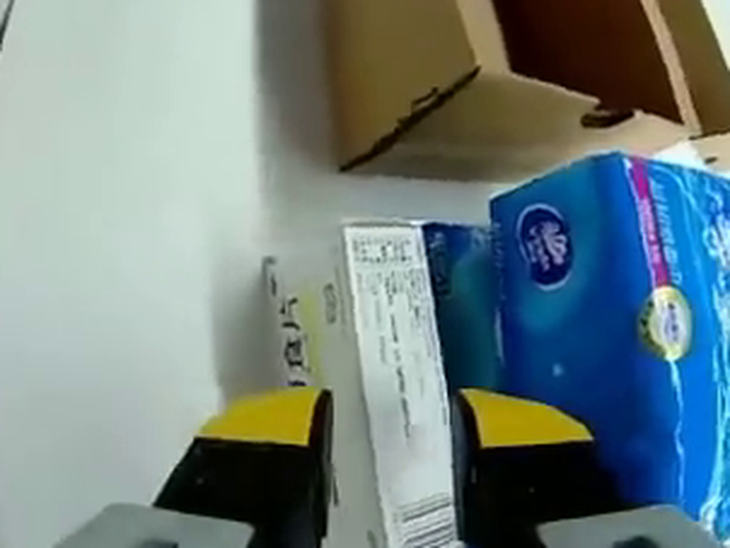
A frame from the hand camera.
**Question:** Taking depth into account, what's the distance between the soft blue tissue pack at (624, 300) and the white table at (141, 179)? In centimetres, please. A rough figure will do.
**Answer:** 17

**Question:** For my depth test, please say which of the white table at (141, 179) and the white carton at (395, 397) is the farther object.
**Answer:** white table

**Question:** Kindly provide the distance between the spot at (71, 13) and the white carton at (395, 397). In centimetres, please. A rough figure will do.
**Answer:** 19

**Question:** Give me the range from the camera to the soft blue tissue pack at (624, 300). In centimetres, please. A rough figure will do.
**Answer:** 12

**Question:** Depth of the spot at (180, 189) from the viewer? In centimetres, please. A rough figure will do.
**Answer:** 18

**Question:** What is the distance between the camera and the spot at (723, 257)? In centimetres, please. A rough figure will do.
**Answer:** 13

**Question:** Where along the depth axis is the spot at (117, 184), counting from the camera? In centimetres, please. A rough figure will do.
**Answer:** 17

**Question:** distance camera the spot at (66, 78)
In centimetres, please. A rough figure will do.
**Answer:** 16

